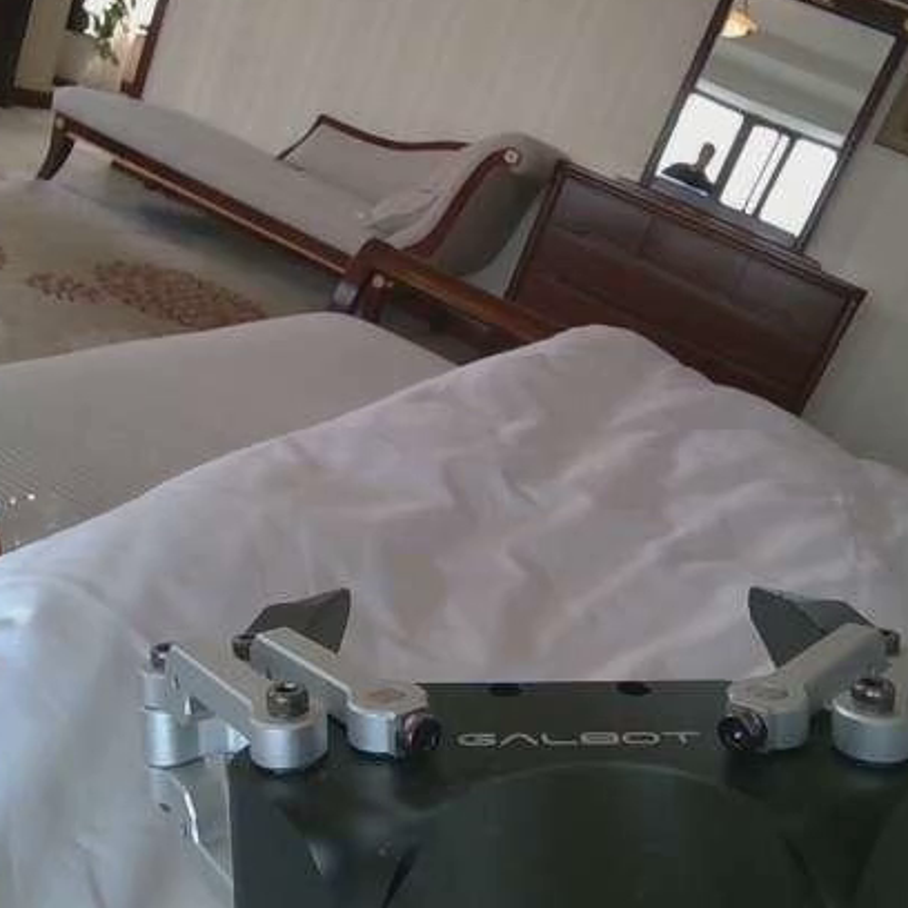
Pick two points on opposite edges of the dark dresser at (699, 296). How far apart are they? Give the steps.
Physical span ≈ 109.5 cm
Edge pixels: (534, 229), (831, 350)
Span in the image = √((831 - 534)² + (350 - 229)²) = 321 px
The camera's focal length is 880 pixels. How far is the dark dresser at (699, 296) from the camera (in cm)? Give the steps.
Distance from the camera = focal length × physical span / span in the image = 880 × 109.5 / 321 = 300.2 cm
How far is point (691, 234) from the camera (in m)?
2.98
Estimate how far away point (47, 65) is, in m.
4.40
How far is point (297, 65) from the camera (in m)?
3.73
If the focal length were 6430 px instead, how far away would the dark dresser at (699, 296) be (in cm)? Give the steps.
Distance from the camera = focal length × physical span / span in the image = 6430 × 109.5 / 321 = 2193.4 cm
